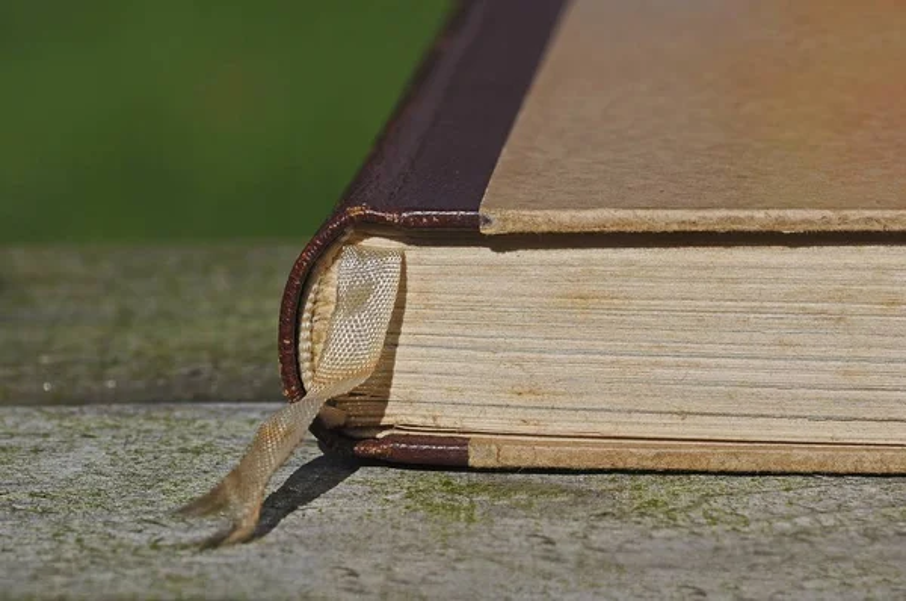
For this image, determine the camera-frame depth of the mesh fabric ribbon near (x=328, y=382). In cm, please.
~31.4 cm
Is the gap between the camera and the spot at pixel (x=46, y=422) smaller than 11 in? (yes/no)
No
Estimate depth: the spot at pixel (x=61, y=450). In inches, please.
~13.0 in
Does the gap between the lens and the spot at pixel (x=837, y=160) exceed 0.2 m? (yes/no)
Yes
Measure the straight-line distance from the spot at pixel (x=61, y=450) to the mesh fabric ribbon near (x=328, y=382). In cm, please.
~4.0 cm
